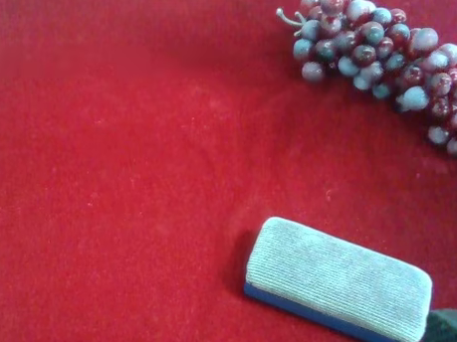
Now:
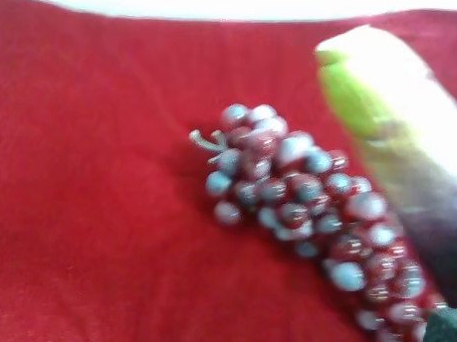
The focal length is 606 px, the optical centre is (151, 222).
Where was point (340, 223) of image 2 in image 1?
[403, 59]
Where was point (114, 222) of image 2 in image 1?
[222, 88]
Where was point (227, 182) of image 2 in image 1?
[309, 43]
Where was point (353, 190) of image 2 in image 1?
[412, 33]
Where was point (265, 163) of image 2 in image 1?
[339, 21]
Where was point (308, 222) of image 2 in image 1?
[377, 62]
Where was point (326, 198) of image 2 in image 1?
[390, 41]
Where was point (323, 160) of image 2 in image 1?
[386, 13]
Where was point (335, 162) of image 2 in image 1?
[396, 17]
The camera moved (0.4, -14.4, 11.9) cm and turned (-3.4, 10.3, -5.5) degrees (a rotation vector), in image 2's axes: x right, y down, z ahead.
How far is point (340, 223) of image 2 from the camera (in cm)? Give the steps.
Match in image 1: (403, 59)
Lens distortion: small
Corrected for the turn = (403, 59) rotated by (3.4, -10.3, 5.5) degrees = (301, 49)
Shift in y = 49 - 223 = -174 px
Pixels from centre = 49 - 222 = -173 px
Depth = (focal length × move down - pixels from centre × move ahead) / shift = (606 × (-14.4) - (-173) × 11.9) / (-174) = (-8726.4 - (-2058.7)) / (-174) = -6667.7 / (-174) = 38.3 cm
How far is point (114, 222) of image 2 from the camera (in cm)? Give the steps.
Match in image 1: (222, 88)
Lens distortion: small
Corrected for the turn = (222, 88) rotated by (3.4, -10.3, 5.5) degrees = (127, 53)
Shift in y = 53 - 222 = -169 px
Pixels from centre = 53 - 222 = -169 px
Depth = (focal length × move down - pixels from centre × move ahead) / shift = (606 × (-14.4) - (-169) × 11.9) / (-169) = (-8726.4 - (-2011.1)) / (-169) = -6715.3 / (-169) = 39.7 cm
